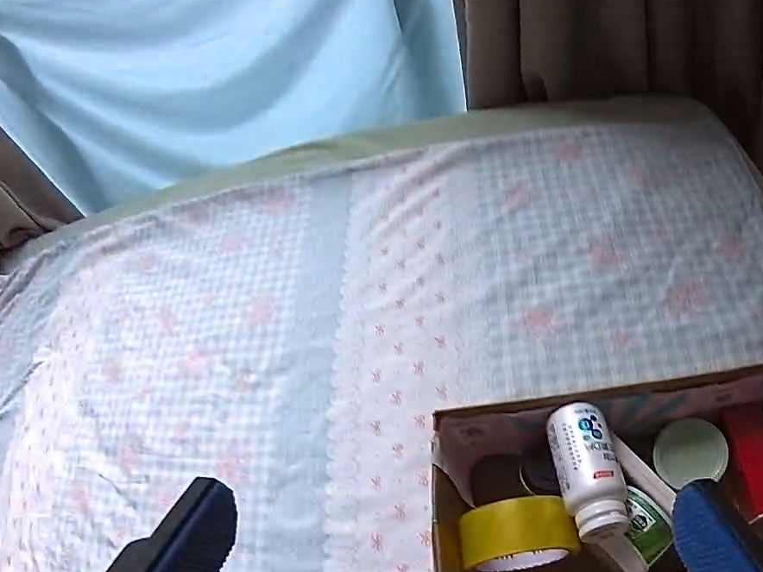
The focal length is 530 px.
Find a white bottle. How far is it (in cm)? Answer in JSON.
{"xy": [587, 458], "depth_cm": 38.5}
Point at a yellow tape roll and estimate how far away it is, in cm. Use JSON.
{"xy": [515, 529], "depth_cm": 37.8}
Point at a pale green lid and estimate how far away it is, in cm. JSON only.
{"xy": [688, 449], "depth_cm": 42.5}
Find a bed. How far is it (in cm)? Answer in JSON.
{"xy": [242, 366], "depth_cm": 63.0}
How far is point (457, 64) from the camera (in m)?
0.985
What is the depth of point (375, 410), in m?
0.564
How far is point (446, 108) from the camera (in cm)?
106.7
